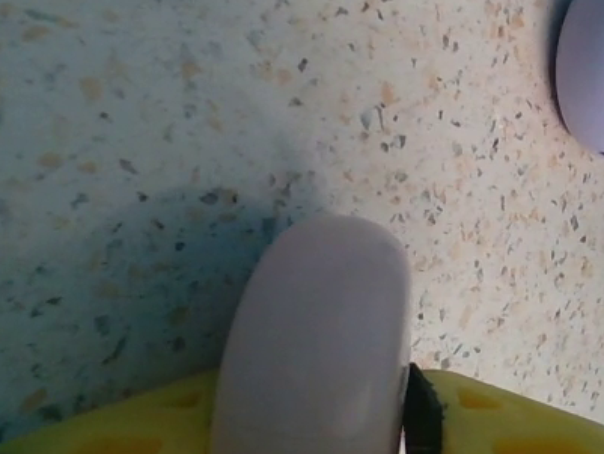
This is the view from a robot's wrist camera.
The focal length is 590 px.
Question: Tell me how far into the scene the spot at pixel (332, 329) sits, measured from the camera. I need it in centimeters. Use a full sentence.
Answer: The camera is separated from the spot at pixel (332, 329) by 6.3 cm.

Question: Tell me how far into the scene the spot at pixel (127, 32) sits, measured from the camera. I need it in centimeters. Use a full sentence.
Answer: The camera is separated from the spot at pixel (127, 32) by 7.7 cm.

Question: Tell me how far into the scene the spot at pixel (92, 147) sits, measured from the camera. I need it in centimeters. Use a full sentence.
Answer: The camera is separated from the spot at pixel (92, 147) by 7.7 cm.

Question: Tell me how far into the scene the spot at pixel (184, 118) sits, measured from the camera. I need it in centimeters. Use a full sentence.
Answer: The camera is separated from the spot at pixel (184, 118) by 8.4 cm.

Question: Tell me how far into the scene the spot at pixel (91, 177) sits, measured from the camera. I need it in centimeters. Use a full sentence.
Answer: The camera is separated from the spot at pixel (91, 177) by 7.8 cm.

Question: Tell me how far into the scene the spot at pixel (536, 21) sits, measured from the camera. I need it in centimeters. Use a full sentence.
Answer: The camera is separated from the spot at pixel (536, 21) by 13.2 cm.

